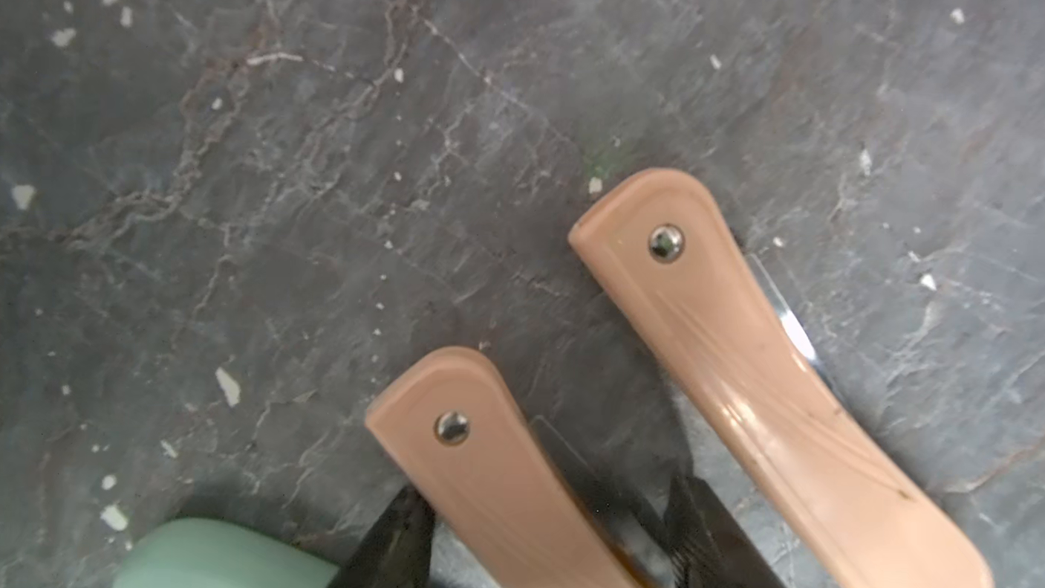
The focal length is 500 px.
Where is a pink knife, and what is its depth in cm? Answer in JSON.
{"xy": [501, 504], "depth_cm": 8.2}
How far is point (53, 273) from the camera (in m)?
0.085
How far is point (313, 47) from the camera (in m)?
0.078
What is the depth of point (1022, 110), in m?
0.079
